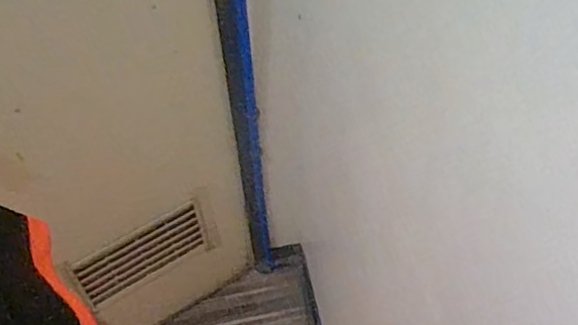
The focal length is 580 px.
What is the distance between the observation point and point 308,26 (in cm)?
135.3

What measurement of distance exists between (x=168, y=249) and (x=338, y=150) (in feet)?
1.767

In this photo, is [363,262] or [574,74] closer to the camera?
[574,74]

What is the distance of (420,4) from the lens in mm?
1335

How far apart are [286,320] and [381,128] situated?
2.170ft

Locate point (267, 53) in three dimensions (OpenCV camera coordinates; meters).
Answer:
(-0.052, -0.265, 1.417)

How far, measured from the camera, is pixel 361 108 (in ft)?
5.072

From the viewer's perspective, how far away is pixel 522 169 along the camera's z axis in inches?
61.48

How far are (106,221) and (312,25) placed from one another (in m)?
0.676

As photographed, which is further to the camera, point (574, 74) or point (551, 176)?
point (551, 176)

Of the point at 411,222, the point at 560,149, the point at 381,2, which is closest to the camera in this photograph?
the point at 381,2

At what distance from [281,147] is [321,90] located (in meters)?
0.216

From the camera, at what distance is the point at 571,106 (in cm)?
143.5

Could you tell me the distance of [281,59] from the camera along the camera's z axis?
4.680 ft

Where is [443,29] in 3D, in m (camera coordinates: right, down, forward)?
(0.365, -0.314, 1.379)

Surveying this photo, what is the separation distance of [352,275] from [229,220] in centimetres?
42.5

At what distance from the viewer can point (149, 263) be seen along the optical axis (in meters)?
1.521

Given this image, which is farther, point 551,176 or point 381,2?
point 551,176

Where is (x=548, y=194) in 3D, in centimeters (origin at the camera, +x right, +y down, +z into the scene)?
(69.8, 8.5, 157.5)

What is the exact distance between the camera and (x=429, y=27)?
1.390 m

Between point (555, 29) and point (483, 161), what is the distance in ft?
1.312

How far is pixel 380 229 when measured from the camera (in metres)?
1.742

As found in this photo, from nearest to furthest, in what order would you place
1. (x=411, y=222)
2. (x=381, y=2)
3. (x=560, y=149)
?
(x=381, y=2) < (x=560, y=149) < (x=411, y=222)
